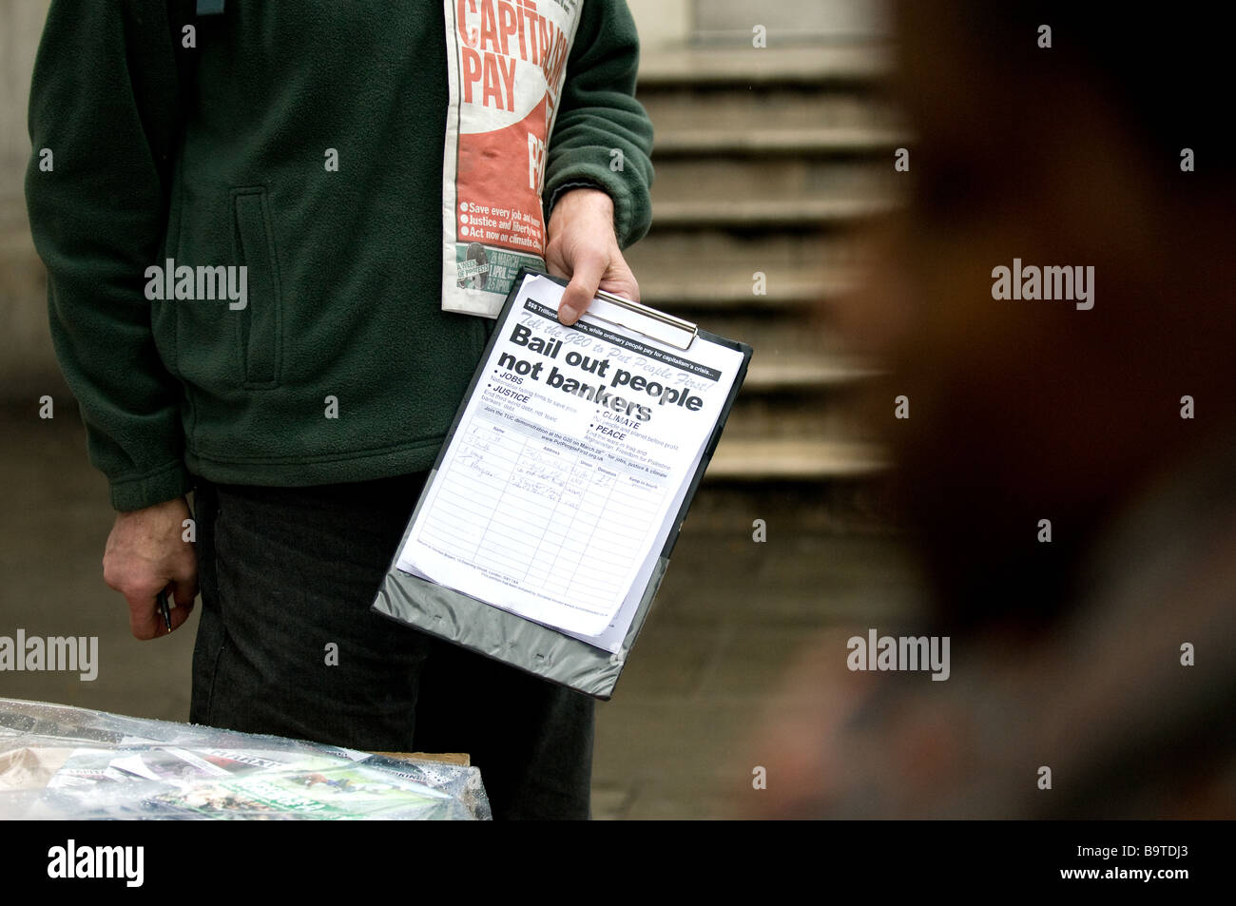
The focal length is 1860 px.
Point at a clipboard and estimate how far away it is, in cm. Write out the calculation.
Location: (517, 628)
Opposite edges: (483, 654), (672, 317)
Size in the image = √((672 - 483)² + (654 - 317)²) = 386 px
True size ≈ 35.3 cm
Distance from the camera = focal length · true size / size in the image = 1860 · 35.3 / 386 = 170.1 cm
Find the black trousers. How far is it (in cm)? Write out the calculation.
Location: (361, 654)
Opposite edges: (198, 535), (588, 799)
Size in the image = √((588 - 198)² + (799 - 535)²) = 471 px
True size ≈ 46.0 cm
Distance from the camera = focal length · true size / size in the image = 1860 · 46.0 / 471 = 181.7 cm
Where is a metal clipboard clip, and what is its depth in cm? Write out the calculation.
Location: (658, 320)
Opposite edges: (589, 307), (695, 337)
Size in the image = √((695 - 589)² + (337 - 307)²) = 110 px
True size ≈ 10.1 cm
Distance from the camera = focal length · true size / size in the image = 1860 · 10.1 / 110 = 170.8 cm
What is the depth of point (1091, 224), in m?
1.678
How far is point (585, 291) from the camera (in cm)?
171.6
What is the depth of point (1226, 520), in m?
1.574
